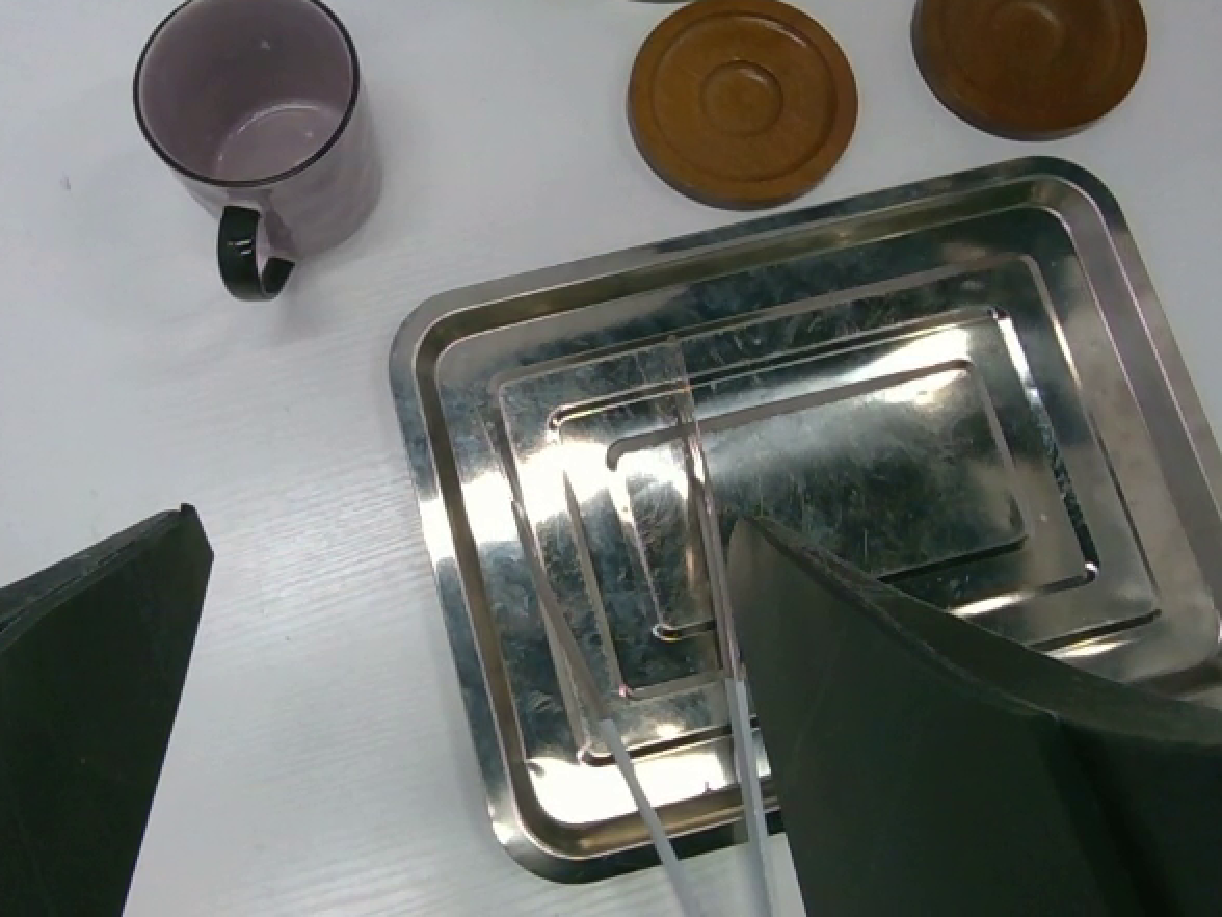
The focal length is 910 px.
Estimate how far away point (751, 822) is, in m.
0.37
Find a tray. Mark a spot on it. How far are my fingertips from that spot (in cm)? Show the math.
Where the fingertips would meet: pixel (469, 528), depth ~ 14.9 cm
Tray: pixel (911, 333), depth ~ 41.4 cm
Ahead = object depth - fingertip depth = 41.4 - 14.9 = 26.5 cm
Right of the fingertips ~ 19.5 cm
Down from the fingertips ~ -6.0 cm
Straight-line distance = sqrt(ahead**2 + right**2 + down**2) = sqrt(26.5**2 + 19.5**2 + (-6.0)**2) = 33.4 cm
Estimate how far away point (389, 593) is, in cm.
39.6
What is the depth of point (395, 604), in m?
0.40
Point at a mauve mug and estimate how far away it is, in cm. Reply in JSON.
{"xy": [250, 84], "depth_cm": 40.2}
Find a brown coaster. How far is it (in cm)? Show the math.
Pixel: (740, 94)
Opposite edges: (628, 101), (857, 101)
Apparent span = 857 - 628 = 229 px
Real span ~ 10.9 cm
Distance from the camera = focal length * real span / apparent span = 910 * 10.9 / 229 = 43.3 cm
